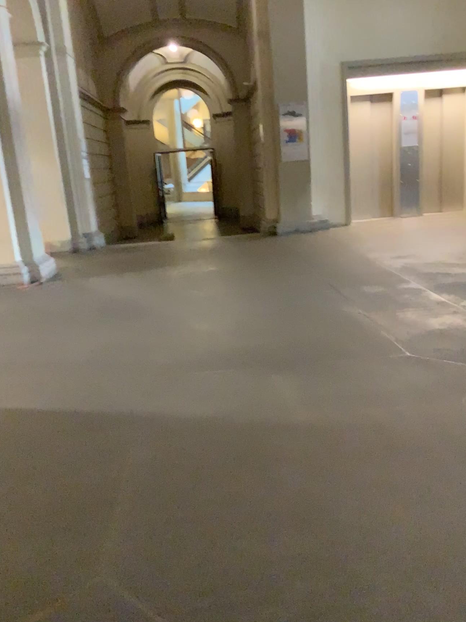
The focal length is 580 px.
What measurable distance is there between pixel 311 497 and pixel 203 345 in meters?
1.98

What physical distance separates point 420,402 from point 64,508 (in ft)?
5.67

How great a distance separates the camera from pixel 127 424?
2888 millimetres

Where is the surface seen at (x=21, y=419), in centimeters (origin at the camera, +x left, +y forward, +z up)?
(112, 303, -57)

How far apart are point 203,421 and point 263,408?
1.05 feet

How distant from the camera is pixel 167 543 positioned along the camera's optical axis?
1.93 m

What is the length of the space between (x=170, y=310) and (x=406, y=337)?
2.02 m

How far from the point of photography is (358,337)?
391cm

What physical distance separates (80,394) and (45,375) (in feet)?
1.56

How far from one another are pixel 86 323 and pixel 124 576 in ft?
10.3

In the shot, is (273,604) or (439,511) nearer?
(273,604)

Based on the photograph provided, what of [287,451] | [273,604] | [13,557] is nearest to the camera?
[273,604]

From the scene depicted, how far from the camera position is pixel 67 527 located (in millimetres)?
2061

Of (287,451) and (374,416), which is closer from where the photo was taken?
(287,451)

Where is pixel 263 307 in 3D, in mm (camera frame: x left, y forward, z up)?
(-251, 4825, 30)

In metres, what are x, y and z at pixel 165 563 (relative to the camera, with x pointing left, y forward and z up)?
(0.22, 1.84, -0.80)

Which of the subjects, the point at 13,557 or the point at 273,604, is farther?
the point at 13,557

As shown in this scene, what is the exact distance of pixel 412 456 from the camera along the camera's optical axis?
7.73 ft

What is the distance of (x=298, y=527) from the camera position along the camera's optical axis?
6.47ft

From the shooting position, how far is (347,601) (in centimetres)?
164

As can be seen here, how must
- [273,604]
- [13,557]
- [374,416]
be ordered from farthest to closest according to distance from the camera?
1. [374,416]
2. [13,557]
3. [273,604]

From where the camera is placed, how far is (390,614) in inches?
62.5

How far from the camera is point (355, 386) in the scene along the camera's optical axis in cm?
312
